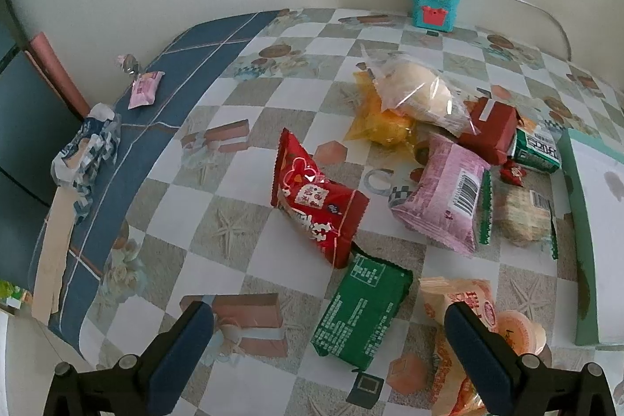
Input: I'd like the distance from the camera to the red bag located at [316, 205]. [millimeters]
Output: around 164 millimeters
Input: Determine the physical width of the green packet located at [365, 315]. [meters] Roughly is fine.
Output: around 0.04 meters
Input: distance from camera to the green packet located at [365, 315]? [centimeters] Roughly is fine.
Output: around 16 centimeters
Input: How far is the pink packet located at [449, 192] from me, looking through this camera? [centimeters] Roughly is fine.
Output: around 17 centimeters
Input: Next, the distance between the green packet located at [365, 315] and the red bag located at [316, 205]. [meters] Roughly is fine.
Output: around 0.07 meters
